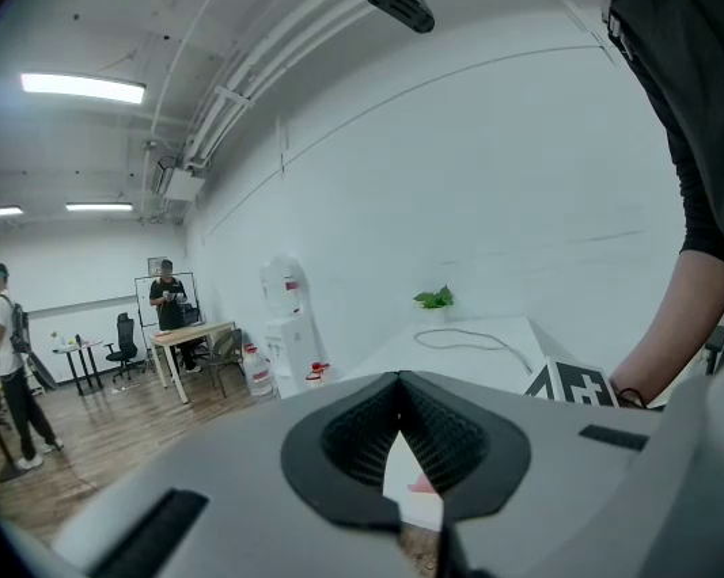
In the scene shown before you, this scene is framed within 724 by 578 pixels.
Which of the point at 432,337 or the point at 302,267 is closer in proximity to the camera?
the point at 432,337

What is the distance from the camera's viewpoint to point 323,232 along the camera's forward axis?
147.7 cm

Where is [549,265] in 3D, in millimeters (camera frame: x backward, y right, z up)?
(-708, 856, 99)

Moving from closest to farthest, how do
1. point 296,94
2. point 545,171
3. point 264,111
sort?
point 545,171, point 296,94, point 264,111

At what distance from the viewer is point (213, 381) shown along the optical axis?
248.4 centimetres

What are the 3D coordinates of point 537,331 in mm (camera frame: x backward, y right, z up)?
(-776, 839, -226)

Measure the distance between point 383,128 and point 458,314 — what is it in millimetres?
1233

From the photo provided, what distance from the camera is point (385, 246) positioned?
3.941 ft

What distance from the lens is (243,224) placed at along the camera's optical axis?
7.318 feet

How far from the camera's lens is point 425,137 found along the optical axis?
37.31 inches

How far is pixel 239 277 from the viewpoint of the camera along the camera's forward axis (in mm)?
2414

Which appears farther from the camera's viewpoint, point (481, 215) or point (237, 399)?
point (237, 399)

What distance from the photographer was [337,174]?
4.390 ft

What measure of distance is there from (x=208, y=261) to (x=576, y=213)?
443.2cm

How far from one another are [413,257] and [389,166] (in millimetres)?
581

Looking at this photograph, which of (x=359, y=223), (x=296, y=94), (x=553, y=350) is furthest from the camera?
(x=296, y=94)

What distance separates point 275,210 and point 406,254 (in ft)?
4.557

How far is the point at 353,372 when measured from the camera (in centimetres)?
69.0

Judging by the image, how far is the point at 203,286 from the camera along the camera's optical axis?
3545mm

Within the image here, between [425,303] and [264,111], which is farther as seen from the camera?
[264,111]

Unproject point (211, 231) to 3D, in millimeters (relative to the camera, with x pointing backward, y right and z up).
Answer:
(-2976, -2493, 896)

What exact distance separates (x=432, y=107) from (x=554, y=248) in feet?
3.388

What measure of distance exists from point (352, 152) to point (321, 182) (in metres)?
0.334
